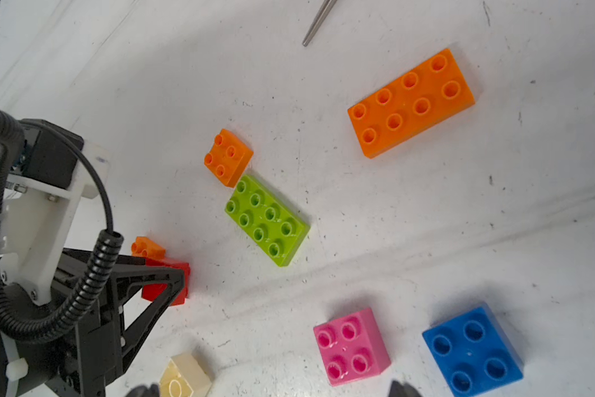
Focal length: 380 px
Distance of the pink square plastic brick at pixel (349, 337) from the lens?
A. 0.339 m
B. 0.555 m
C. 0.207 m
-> C
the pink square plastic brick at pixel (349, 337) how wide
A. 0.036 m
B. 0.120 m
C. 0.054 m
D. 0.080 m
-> A
